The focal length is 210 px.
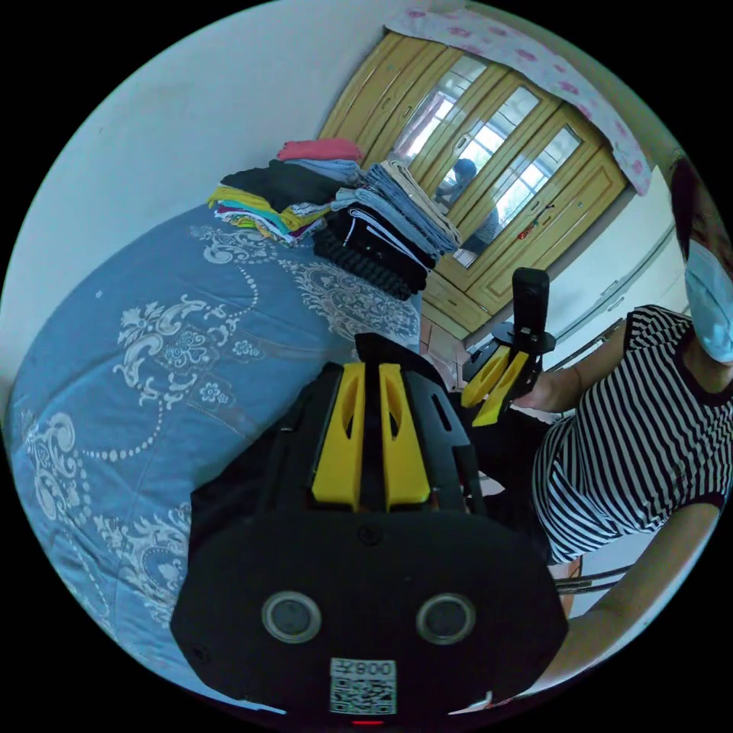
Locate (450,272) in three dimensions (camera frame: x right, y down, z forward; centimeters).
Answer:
(78.1, -98.0, 188.6)

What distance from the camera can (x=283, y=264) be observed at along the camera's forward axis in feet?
2.336

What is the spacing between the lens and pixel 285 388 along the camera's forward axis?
1.637 ft

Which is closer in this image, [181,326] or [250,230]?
[181,326]

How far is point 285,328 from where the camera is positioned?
582 millimetres

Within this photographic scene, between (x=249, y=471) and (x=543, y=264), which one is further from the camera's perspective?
(x=543, y=264)

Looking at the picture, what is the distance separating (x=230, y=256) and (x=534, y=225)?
2.218 meters

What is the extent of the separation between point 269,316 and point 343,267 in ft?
1.414

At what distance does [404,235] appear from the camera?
751 millimetres

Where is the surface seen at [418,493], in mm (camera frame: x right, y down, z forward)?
(15, 39, 62)

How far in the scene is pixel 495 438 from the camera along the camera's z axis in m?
0.599

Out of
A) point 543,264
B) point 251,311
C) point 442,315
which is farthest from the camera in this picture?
point 442,315

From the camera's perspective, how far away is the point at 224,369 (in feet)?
1.450

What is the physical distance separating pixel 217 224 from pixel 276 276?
46.3 centimetres

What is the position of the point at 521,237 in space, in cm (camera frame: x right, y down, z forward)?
(134.5, -120.5, 140.1)

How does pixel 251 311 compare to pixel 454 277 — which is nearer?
pixel 251 311

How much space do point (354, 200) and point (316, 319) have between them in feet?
1.692

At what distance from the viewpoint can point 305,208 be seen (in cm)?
70.9

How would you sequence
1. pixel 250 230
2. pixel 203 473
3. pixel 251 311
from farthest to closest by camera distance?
1. pixel 250 230
2. pixel 251 311
3. pixel 203 473

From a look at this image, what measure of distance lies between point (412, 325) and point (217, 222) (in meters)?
0.998

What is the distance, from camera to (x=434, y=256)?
2.704 feet

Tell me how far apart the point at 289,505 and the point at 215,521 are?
0.402m

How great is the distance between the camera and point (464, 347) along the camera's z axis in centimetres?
256.6
